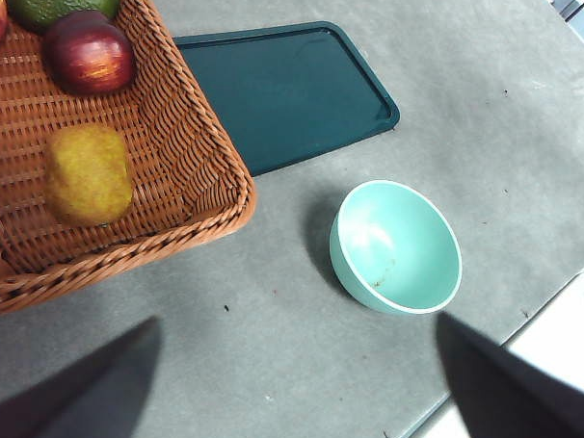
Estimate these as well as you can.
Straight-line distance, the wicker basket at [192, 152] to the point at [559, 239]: 0.461 m.
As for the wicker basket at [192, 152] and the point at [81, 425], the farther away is the wicker basket at [192, 152].
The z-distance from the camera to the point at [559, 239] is 0.540 m.
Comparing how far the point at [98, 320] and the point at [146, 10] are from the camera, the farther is the point at [146, 10].
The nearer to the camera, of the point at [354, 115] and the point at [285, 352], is the point at [285, 352].
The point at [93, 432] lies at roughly 0.090 m from the camera.
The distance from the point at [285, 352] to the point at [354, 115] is 0.278 m.
